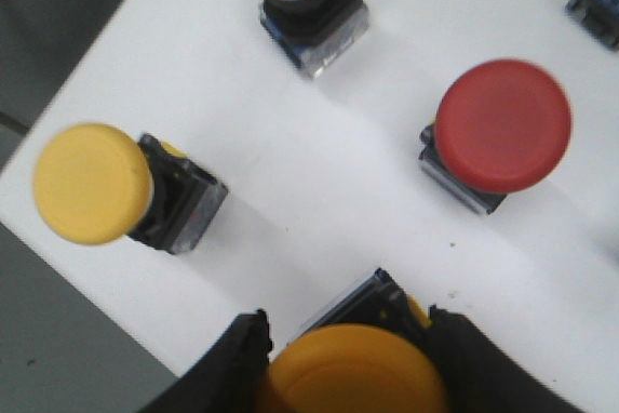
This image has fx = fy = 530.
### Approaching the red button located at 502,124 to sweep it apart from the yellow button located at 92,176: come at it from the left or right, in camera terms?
left

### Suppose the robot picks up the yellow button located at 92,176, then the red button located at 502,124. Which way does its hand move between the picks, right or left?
right

